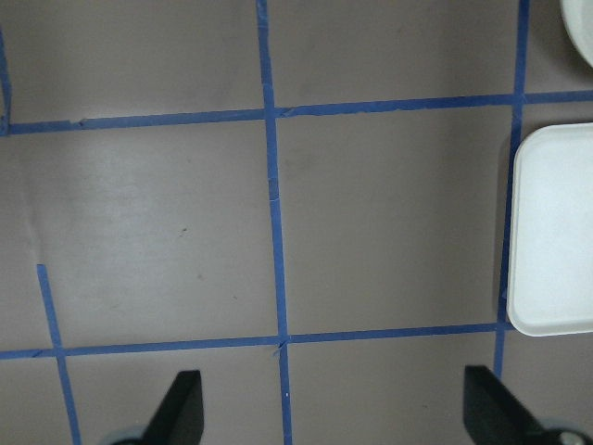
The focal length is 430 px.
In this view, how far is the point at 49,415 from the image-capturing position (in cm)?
49.0

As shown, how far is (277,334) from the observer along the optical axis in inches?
18.42

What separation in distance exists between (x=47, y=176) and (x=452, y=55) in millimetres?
405

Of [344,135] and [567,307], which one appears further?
[567,307]

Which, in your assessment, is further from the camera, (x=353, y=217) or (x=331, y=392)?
(x=331, y=392)

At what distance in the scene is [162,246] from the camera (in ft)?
1.450

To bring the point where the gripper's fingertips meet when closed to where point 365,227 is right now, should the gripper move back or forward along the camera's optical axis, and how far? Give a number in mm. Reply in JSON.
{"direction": "forward", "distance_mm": 279}

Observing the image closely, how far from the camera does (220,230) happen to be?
0.438m

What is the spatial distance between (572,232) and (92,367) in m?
0.532

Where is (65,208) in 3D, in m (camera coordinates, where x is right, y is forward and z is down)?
(-0.233, 0.431, -0.014)

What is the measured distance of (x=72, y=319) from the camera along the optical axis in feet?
1.510

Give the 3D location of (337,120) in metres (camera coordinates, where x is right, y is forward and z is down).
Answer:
(0.038, 0.413, -0.098)

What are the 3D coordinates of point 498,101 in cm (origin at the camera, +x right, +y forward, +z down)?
(19.0, 41.1, -11.5)

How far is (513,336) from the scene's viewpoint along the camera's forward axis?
471 mm

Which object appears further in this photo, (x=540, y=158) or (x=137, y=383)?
(x=137, y=383)

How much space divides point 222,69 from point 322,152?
0.122m

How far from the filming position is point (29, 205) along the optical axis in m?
0.429

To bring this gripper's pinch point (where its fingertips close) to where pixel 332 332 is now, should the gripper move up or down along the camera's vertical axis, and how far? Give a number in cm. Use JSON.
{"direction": "down", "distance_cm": 6.2}

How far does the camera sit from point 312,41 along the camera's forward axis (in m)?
0.396

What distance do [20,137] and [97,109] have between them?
0.267 feet

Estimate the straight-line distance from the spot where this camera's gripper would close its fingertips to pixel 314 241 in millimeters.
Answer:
285

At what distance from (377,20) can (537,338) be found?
0.374m

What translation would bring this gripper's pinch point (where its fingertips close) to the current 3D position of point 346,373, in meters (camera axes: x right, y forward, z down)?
(0.042, 0.320, 0.110)

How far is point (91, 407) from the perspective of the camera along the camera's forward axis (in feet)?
1.601

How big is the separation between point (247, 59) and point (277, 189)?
124 millimetres
